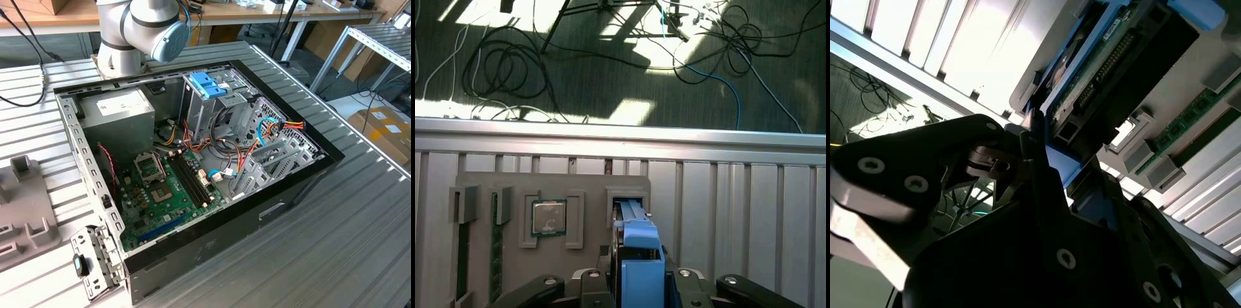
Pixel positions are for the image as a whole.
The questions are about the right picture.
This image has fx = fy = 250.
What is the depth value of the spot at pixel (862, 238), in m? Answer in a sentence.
The estimated depth of the spot at pixel (862, 238) from the camera is 0.068 m.
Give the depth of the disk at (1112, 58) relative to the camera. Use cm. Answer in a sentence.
Along the camera's viewing axis, the disk at (1112, 58) is 10.1 cm out.
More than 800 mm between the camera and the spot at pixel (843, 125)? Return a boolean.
True
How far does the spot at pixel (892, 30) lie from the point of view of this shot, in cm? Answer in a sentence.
The camera sees the spot at pixel (892, 30) at a depth of 24.8 cm.
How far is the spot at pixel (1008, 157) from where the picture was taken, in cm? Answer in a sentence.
The estimated depth of the spot at pixel (1008, 157) from the camera is 11.2 cm.
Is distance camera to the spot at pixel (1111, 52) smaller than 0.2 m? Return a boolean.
True
